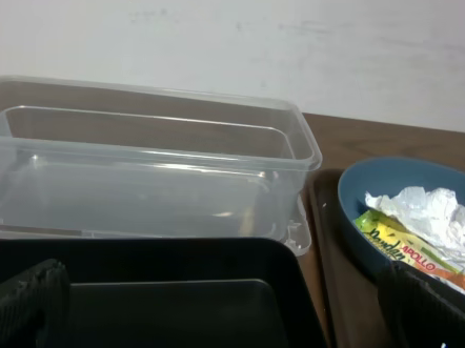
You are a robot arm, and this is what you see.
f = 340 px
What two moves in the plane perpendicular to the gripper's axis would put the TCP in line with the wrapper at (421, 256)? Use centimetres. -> 18.1 to the right, then 14.4 down
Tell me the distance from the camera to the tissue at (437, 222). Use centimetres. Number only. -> 33.8
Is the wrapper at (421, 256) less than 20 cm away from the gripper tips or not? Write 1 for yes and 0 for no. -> 0
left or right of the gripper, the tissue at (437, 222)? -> right
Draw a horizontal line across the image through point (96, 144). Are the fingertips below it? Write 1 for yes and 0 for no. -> 1
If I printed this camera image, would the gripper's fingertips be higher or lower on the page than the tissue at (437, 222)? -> lower
